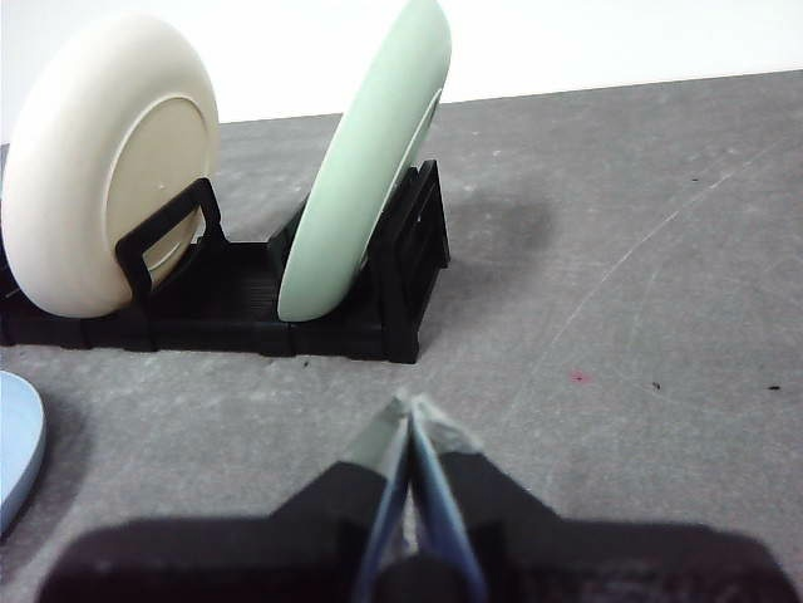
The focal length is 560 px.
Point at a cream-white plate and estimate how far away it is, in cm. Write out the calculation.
Position in the image: (108, 163)
Opposite edges: (22, 289), (180, 34)
Size in pixels = √((180 − 22)² + (289 − 34)²) = 300 px
Physical size ≈ 17.9 cm
Distance from the camera = focal length × physical size / size in pixels = 560 × 17.9 / 300 = 33.4 cm
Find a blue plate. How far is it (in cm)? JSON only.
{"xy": [14, 446], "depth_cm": 30.7}
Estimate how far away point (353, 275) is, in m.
0.29
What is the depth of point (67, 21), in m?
0.80
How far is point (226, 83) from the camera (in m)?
0.81
